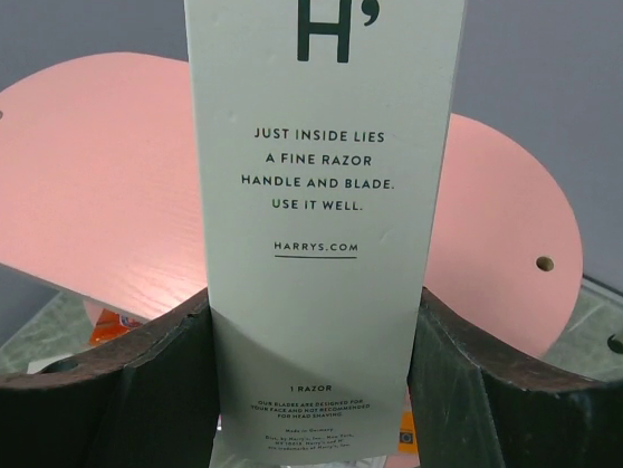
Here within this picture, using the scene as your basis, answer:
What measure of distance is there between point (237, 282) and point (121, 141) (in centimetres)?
21.2

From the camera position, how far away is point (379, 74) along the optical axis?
0.093m

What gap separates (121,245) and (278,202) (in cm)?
16.5

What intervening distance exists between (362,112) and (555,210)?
17.0 centimetres

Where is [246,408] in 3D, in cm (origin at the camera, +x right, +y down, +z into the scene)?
(-1.9, 5.0, 12.8)

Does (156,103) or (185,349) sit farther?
(156,103)

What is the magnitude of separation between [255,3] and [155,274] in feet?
0.551

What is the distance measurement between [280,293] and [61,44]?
566 mm

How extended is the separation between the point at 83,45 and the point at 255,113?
0.572 m

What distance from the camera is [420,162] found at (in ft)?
0.329

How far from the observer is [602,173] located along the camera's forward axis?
449mm

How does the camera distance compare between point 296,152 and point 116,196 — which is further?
point 116,196

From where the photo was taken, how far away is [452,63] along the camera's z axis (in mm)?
92

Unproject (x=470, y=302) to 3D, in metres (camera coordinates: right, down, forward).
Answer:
(0.074, 0.031, 0.199)

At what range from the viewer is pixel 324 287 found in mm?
113

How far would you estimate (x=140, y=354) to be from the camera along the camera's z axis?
8.4cm

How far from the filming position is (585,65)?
374 mm

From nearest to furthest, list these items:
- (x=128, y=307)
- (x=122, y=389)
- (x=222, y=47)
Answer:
1. (x=122, y=389)
2. (x=222, y=47)
3. (x=128, y=307)

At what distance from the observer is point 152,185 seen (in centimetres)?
26.0

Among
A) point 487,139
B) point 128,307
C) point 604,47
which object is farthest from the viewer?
point 604,47

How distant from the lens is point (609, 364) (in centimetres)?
50.9

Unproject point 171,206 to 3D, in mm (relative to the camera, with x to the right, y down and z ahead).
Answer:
(-78, -16, 250)

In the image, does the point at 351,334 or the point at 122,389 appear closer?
the point at 122,389
